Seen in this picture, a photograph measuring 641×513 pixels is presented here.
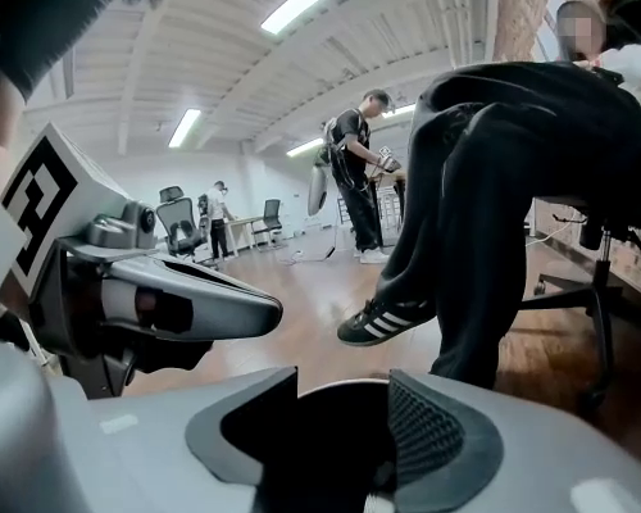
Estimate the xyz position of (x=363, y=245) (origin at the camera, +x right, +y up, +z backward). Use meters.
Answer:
(0.335, 0.089, -1.490)

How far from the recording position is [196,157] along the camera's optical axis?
12.105 feet

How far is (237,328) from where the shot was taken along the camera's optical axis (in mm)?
98

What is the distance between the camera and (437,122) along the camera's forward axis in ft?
0.671

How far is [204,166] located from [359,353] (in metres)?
4.818

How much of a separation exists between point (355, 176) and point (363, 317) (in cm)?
123.9

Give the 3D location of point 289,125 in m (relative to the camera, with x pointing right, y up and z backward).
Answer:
(-0.733, 2.859, -3.847)

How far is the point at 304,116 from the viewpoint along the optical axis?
3569 mm

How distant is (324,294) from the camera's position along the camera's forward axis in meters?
1.033

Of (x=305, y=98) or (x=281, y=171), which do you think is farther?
(x=281, y=171)

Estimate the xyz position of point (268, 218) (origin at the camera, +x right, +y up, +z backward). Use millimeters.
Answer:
(-993, 725, -3673)

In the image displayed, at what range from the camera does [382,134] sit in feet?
14.129

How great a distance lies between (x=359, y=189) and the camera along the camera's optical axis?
1.397 meters

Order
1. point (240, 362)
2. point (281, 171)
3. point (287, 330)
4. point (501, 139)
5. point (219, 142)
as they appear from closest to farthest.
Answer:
point (501, 139) < point (240, 362) < point (287, 330) < point (219, 142) < point (281, 171)

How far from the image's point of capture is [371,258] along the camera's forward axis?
4.711 ft

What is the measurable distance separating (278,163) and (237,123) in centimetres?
157.3

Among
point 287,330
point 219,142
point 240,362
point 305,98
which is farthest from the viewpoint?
point 219,142

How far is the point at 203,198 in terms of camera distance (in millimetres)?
3233

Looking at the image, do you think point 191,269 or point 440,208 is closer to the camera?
point 191,269

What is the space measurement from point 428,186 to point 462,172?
0.175ft

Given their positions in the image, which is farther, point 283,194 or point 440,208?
point 283,194

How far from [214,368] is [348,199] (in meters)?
1.327

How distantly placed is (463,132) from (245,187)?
495.8 cm
